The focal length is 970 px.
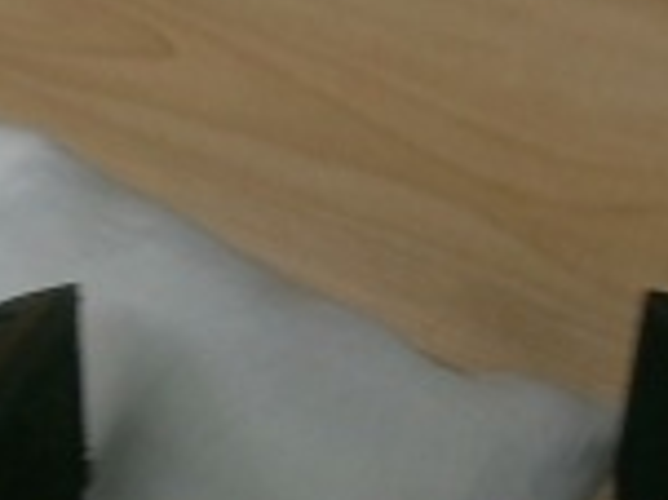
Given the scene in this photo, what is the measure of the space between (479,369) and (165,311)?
50 millimetres

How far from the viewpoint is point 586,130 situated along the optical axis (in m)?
0.173

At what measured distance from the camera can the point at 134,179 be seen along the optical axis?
0.171 m

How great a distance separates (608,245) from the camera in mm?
160

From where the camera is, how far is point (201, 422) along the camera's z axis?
13.1 cm

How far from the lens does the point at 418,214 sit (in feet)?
0.541

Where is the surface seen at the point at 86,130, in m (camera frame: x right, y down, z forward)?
(-0.046, -0.022, 0.177)

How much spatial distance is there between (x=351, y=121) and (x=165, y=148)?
34 mm

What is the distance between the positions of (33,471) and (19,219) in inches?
3.40

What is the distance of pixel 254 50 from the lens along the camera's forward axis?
0.187 metres

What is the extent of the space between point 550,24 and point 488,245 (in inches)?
2.03

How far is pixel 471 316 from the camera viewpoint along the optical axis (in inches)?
6.06

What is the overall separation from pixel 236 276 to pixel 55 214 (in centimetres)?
3.4

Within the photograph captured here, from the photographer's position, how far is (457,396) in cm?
13.7

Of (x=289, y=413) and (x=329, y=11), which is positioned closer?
(x=289, y=413)

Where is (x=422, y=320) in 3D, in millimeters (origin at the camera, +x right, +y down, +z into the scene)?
(14, 11, 154)

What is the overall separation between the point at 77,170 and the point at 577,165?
0.285 ft

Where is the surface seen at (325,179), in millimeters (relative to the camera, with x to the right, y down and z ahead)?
(-2, -12, 170)

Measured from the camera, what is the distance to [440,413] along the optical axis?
131 millimetres
